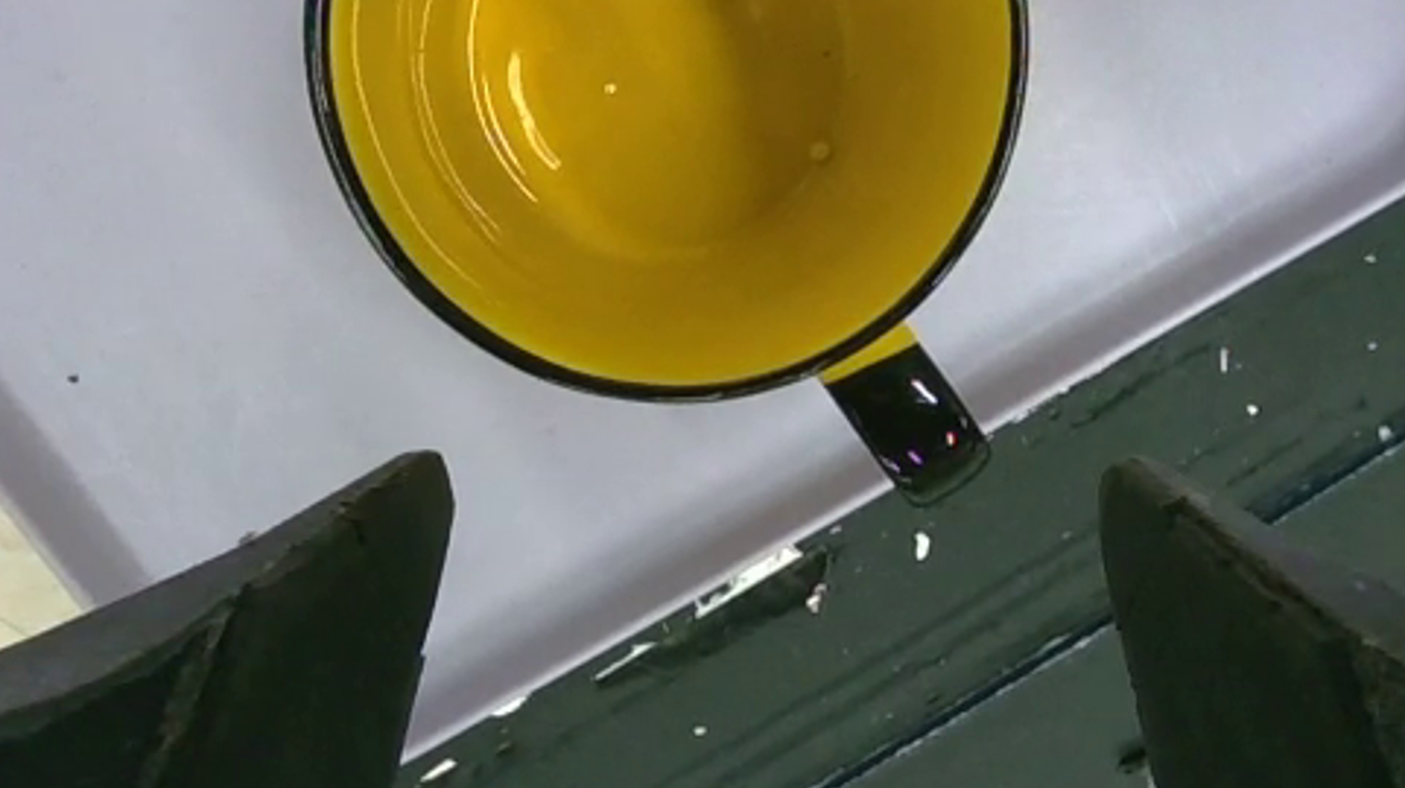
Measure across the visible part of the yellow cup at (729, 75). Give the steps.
Physical size: about 8.7 cm
Opposite edges: (308, 33), (1017, 104)
Size in pixels = sqrt((1017 - 308)^2 + (104 - 33)^2) = 713 px
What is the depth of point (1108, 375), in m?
0.248
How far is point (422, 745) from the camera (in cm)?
23.5
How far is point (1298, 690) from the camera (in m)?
0.093
